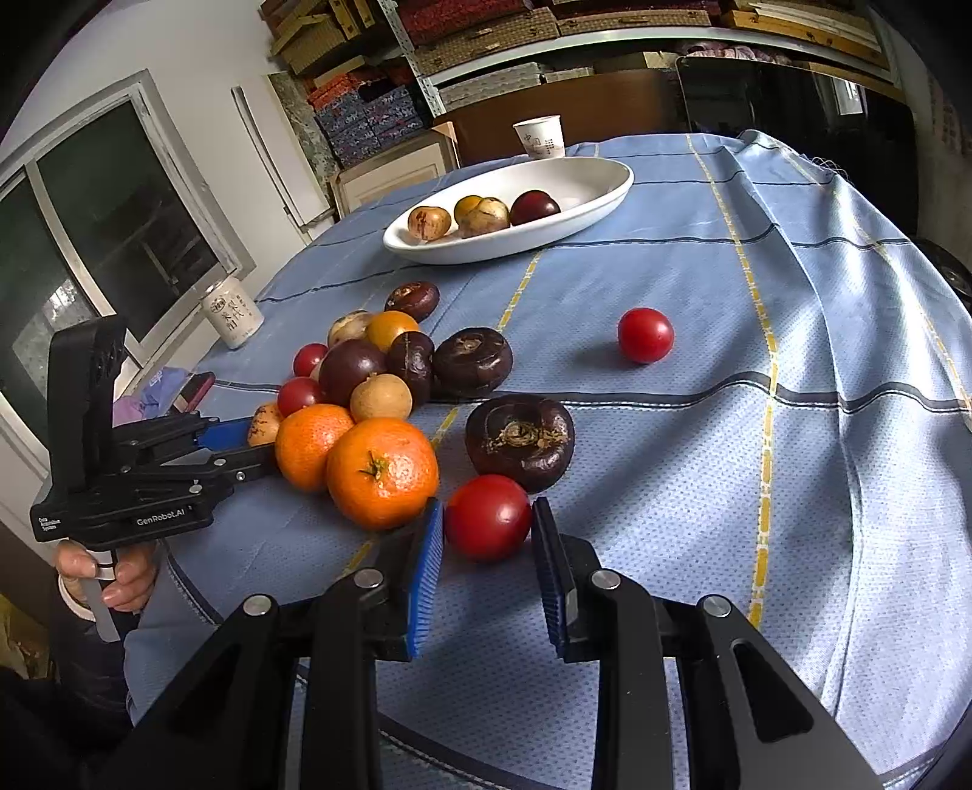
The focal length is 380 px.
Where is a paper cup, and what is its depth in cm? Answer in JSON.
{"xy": [541, 135], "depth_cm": 43.0}
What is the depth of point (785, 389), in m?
0.127
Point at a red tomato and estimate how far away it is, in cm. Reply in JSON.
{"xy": [487, 516], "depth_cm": 11.4}
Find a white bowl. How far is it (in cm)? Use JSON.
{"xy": [588, 188], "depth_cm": 34.2}
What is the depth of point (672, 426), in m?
0.142
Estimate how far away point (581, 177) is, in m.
0.355
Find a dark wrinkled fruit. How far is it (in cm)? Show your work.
Position in the image: (517, 437)
Edge pixels: (467, 419), (571, 457)
Apparent size = √((571 - 467)² + (457 - 419)²) = 111 px
Real size ≈ 4.5 cm
Distance from the camera = focal length × real size / apparent size = 380 × 4.5 / 111 = 15.4 cm
